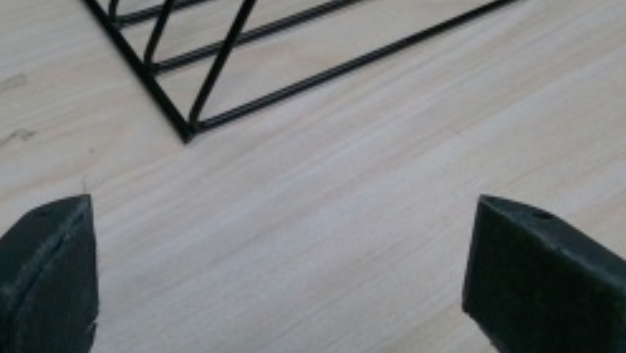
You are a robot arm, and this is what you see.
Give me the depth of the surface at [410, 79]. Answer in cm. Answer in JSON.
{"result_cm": 21.7}
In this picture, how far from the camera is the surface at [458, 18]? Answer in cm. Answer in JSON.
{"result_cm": 24.2}
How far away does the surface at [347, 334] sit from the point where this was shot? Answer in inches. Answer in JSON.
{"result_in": 6.0}
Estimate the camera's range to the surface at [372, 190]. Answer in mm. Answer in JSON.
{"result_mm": 183}
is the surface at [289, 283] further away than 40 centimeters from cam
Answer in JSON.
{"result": false}
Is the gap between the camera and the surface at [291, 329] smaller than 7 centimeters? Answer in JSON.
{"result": false}
